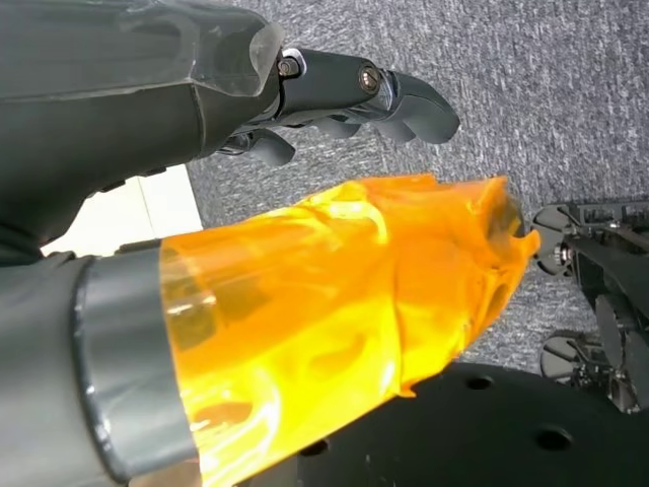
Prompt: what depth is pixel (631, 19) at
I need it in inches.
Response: 19.1 in.

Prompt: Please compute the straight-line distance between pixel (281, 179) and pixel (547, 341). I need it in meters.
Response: 0.580 m.

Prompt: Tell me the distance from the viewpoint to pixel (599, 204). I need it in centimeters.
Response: 52.8 cm.

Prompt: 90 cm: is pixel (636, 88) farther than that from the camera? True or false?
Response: False.

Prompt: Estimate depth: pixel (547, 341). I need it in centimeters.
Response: 63.9 cm.

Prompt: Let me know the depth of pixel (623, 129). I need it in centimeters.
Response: 51.5 cm.

